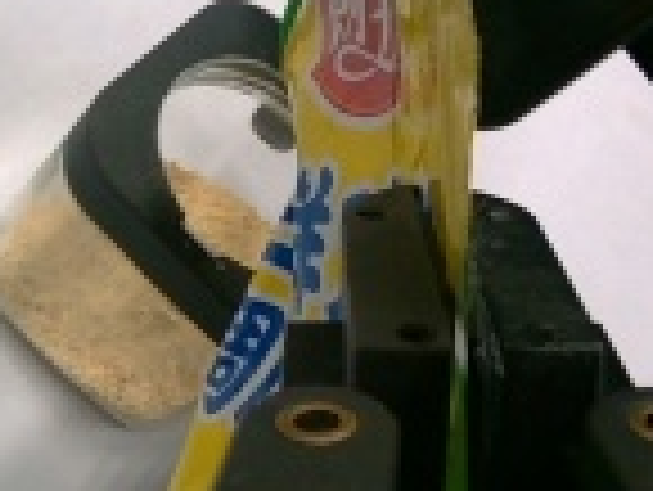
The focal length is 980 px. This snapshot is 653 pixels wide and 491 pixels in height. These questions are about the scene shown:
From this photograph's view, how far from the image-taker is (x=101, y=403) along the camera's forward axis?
0.261 m

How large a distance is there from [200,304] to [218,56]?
0.061m

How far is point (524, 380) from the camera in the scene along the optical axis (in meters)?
0.081

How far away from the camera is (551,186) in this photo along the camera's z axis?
42.2 centimetres

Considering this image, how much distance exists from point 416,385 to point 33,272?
18.1 centimetres

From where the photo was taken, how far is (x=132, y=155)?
8.08 inches

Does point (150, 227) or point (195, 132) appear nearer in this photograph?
point (150, 227)

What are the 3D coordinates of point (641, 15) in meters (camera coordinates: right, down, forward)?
(0.072, -0.052, 0.222)

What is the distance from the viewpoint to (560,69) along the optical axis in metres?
0.237

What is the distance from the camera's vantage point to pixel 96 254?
0.717ft

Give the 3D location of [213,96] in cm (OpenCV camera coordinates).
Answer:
(-3.8, -5.0, 33.3)

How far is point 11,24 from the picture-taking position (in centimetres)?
29.7

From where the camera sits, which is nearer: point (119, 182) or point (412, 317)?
point (412, 317)

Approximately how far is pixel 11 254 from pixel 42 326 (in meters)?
0.020

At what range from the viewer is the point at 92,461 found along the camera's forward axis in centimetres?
26.2

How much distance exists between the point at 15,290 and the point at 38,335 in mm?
13

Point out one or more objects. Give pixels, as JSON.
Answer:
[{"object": "pouch", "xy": [385, 56]}]

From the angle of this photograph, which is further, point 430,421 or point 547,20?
point 547,20
